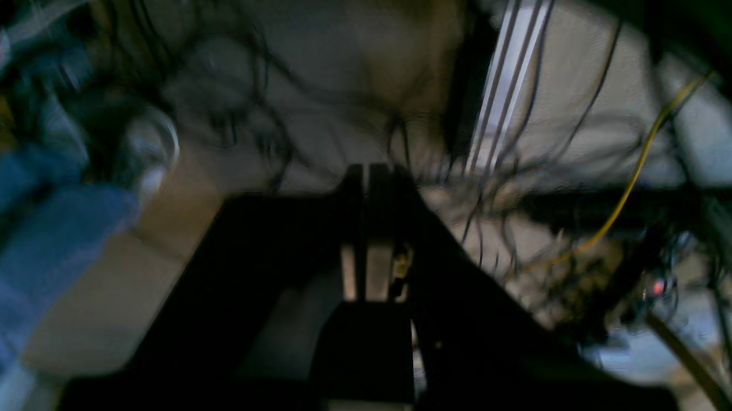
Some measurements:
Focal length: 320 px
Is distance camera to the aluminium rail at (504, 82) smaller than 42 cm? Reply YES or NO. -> NO
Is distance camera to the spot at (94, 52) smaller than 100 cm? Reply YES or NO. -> YES
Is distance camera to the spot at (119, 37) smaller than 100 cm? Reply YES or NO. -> YES
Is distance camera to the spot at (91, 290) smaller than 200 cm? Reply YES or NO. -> YES
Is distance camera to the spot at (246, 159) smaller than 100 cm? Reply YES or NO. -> YES
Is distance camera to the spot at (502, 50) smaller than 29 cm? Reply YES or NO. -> NO
